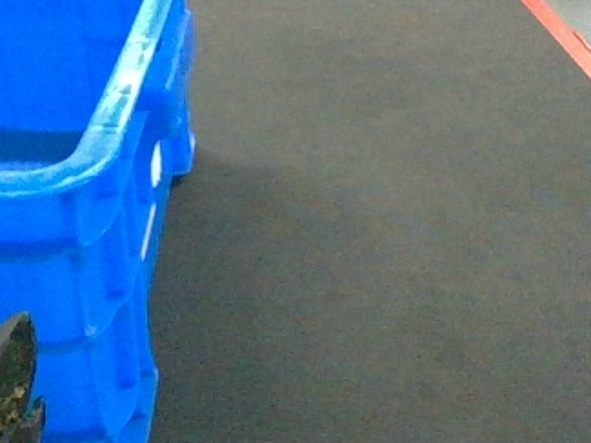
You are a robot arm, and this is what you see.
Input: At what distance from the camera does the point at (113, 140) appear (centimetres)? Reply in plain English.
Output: From the lens, the point at (113, 140) is about 24 centimetres away.
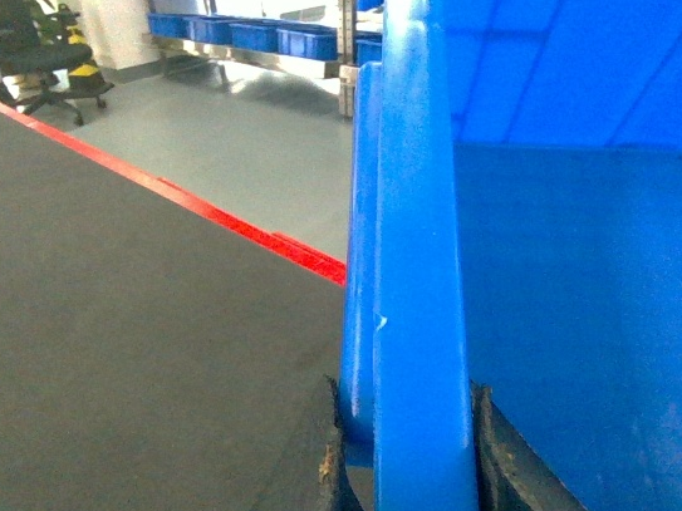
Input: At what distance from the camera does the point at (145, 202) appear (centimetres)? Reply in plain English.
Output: From the lens, the point at (145, 202) is about 76 centimetres away.
